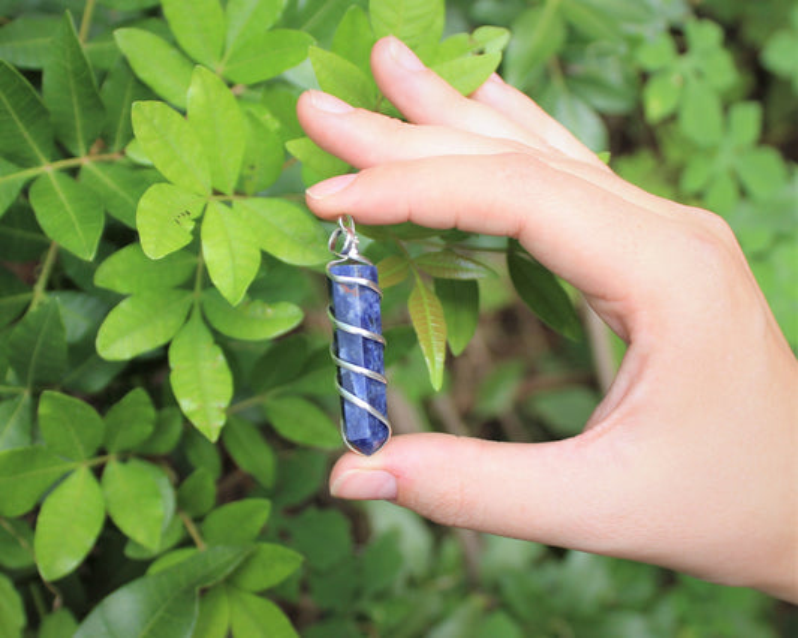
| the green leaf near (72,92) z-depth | 0.257 m |
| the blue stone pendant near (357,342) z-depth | 0.249 m |
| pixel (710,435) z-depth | 0.252 m |
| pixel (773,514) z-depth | 0.265 m |
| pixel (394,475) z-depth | 0.254 m |
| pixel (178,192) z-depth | 0.236 m |
